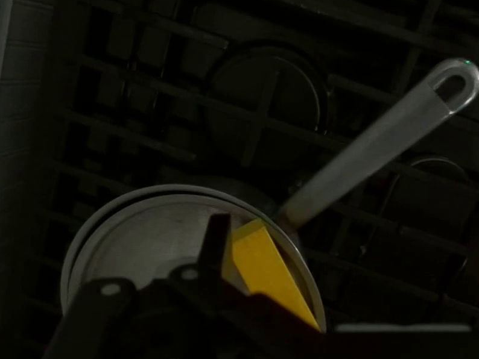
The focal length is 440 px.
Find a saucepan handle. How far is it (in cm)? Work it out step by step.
Position in the image: (380, 144)
Opposite edges: (293, 227), (475, 64)
Size in pixels = √((475 - 293)² + (227 - 64)²) = 244 px
True size ≈ 14.8 cm
Distance from the camera = focal length · true size / size in pixels = 440 · 14.8 / 244 = 26.7 cm
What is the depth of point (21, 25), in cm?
46.2
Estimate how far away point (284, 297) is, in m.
0.271
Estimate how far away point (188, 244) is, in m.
0.308
